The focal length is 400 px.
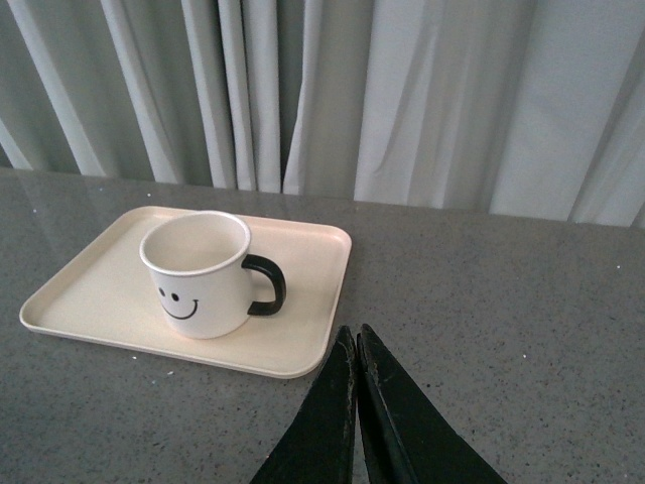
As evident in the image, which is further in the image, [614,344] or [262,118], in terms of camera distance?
[262,118]

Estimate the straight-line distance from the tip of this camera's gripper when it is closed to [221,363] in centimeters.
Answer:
27.1

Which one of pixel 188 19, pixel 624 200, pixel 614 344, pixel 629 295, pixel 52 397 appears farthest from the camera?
pixel 624 200

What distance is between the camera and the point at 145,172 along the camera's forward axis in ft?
2.206

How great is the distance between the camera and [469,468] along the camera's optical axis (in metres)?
0.058

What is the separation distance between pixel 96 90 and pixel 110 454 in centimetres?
52.9

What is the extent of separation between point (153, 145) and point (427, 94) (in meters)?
0.403

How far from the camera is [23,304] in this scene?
0.418 m

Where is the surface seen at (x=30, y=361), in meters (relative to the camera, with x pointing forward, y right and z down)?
(0.357, -0.262, 0.103)

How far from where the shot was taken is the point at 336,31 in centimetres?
47.0

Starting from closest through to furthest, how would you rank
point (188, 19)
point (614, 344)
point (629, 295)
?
point (614, 344), point (629, 295), point (188, 19)

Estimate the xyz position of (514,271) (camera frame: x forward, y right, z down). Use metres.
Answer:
(0.464, 0.223, 0.029)

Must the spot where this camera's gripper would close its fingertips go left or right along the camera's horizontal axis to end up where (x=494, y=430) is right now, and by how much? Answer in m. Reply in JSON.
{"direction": "right", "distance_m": 0.123}

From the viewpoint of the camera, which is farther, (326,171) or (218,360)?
(326,171)

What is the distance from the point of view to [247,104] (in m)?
0.521

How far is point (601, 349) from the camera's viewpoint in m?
0.368

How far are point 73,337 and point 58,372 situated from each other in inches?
1.36

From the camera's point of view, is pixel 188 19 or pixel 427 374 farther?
pixel 188 19

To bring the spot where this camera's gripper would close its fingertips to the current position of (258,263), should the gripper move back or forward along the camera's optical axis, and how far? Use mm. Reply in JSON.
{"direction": "forward", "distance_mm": 249}

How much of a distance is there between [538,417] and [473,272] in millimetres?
183

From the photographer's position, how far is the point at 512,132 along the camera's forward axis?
0.491 meters

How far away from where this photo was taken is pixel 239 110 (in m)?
0.521

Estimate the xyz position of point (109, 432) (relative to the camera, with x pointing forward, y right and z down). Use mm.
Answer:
(303, -163, 141)

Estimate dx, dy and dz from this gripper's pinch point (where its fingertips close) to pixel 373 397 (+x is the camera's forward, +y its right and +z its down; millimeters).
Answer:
(-23, 2, 7)

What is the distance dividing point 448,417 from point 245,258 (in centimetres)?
21.0

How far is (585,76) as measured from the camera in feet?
1.385

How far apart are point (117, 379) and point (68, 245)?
25.1 centimetres
